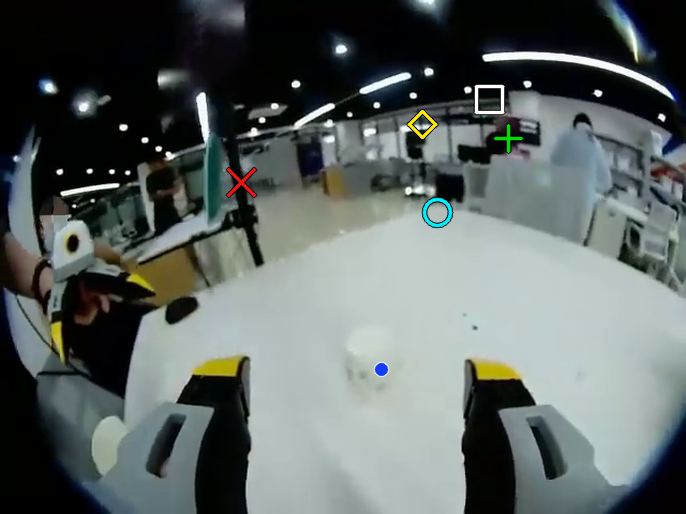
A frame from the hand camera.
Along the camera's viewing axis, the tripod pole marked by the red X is 58.4 centimetres out.
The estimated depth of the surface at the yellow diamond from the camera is 452.3 centimetres.
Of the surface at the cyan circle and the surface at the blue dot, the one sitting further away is the surface at the cyan circle.
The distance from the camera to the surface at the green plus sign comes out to 182.8 centimetres.
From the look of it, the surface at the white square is 340.8 centimetres from the camera.
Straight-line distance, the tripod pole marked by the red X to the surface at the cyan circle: 73.8 centimetres.
